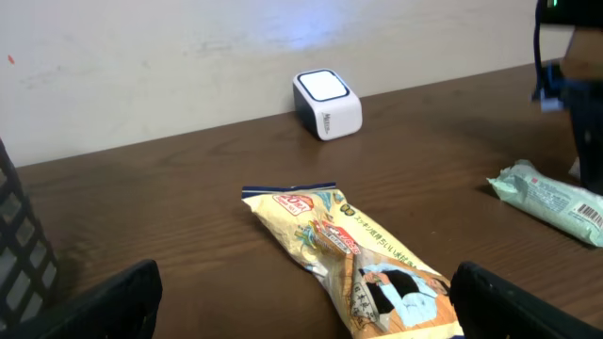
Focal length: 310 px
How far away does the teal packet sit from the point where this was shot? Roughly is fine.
Depth: 12 inches.
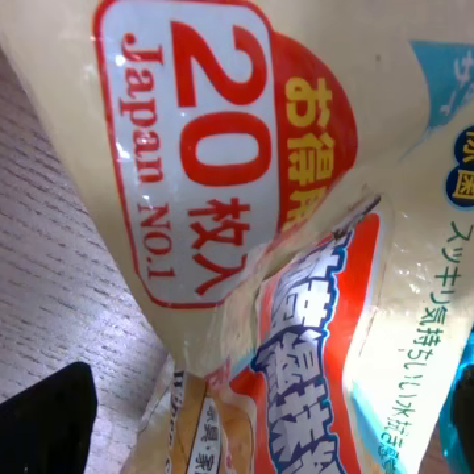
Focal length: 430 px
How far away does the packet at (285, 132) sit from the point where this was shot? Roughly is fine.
Depth: 2 inches.
